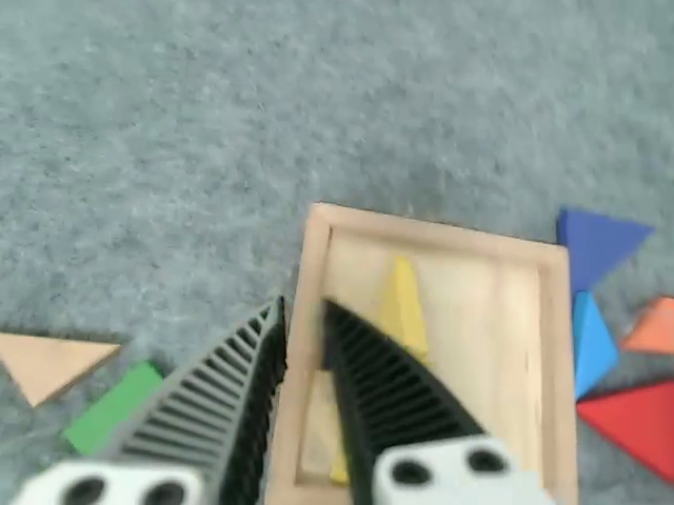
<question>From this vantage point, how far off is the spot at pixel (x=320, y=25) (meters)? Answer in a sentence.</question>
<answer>The estimated depth of the spot at pixel (x=320, y=25) from the camera is 0.230 m.</answer>
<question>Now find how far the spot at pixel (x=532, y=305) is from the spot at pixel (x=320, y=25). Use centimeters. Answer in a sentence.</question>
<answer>The estimated distance from the spot at pixel (x=532, y=305) to the spot at pixel (x=320, y=25) is 16.2 cm.</answer>
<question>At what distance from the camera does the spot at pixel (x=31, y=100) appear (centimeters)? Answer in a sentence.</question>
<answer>The camera is separated from the spot at pixel (x=31, y=100) by 20.2 cm.</answer>
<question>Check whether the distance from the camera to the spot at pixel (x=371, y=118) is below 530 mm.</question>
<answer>yes</answer>
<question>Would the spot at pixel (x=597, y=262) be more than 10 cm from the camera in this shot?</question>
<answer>yes</answer>
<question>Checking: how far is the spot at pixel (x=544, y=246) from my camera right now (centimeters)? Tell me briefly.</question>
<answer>The depth of the spot at pixel (x=544, y=246) is 20.7 cm.</answer>
